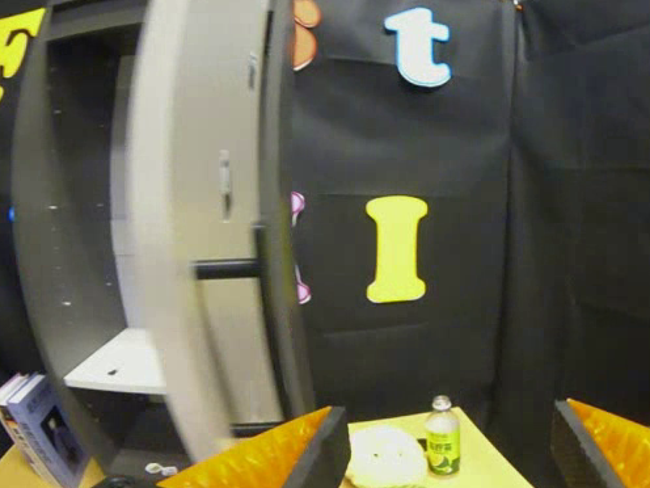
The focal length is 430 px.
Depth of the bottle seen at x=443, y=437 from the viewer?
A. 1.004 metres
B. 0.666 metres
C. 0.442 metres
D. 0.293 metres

B

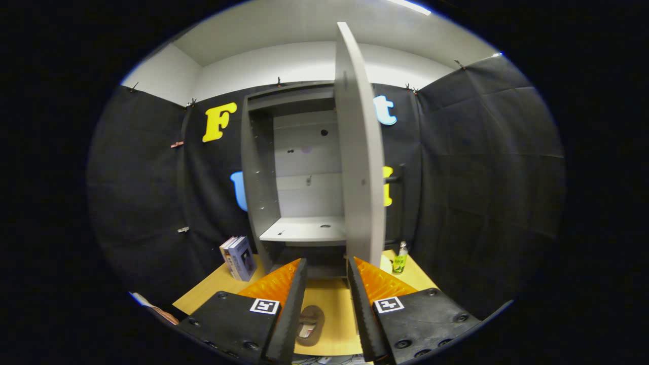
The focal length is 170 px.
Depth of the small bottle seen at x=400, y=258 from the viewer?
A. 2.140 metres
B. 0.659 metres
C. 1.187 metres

B

